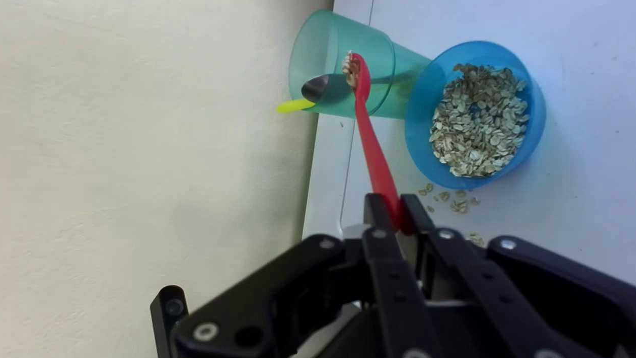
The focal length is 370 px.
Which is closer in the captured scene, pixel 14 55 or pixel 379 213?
pixel 379 213

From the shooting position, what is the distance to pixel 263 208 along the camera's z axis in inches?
24.45

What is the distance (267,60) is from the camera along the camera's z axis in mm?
574

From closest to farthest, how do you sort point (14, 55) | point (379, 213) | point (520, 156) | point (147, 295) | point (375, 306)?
1. point (375, 306)
2. point (379, 213)
3. point (520, 156)
4. point (14, 55)
5. point (147, 295)

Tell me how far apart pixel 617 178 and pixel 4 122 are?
583 millimetres

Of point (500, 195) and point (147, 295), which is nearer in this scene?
point (500, 195)

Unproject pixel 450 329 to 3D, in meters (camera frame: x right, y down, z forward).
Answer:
(0.031, 0.035, 0.087)

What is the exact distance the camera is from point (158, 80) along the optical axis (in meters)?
0.496

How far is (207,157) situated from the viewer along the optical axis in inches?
21.75

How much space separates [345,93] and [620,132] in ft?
0.636

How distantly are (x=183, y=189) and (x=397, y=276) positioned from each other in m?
0.496

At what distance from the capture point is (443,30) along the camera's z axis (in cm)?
37.7

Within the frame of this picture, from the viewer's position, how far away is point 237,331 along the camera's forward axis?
0.084 metres

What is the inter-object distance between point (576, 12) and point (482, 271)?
0.917 feet

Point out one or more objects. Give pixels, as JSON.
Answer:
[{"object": "red spoon", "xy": [374, 148]}]

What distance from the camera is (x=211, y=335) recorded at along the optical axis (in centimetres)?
8.3

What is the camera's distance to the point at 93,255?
1.620ft

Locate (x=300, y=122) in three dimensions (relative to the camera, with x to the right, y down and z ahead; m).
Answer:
(-0.029, -0.095, 0.629)
